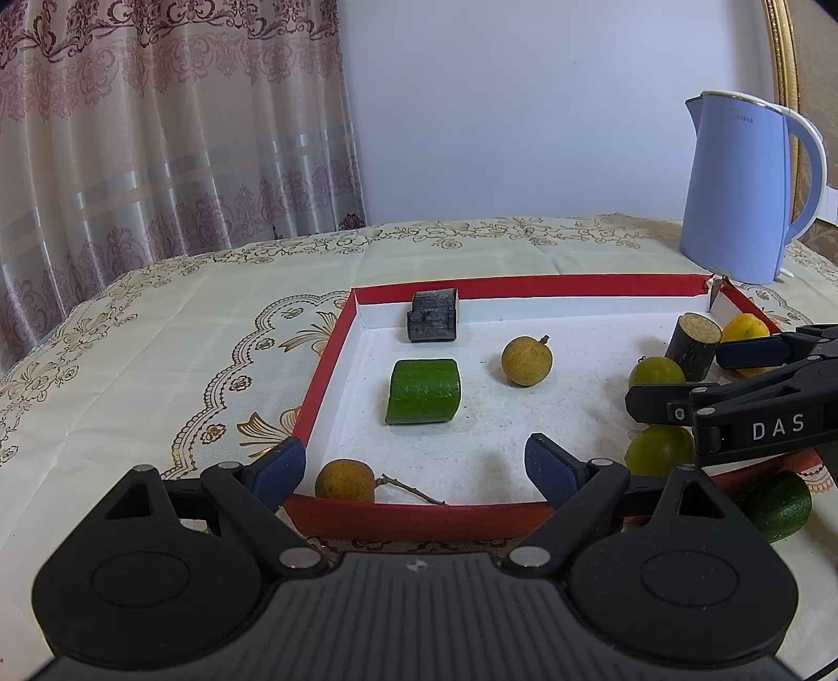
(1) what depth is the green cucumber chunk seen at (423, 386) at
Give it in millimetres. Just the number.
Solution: 196
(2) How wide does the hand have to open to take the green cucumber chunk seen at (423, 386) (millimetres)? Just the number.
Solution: 35
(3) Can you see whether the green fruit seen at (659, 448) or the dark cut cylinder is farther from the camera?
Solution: dark cut cylinder
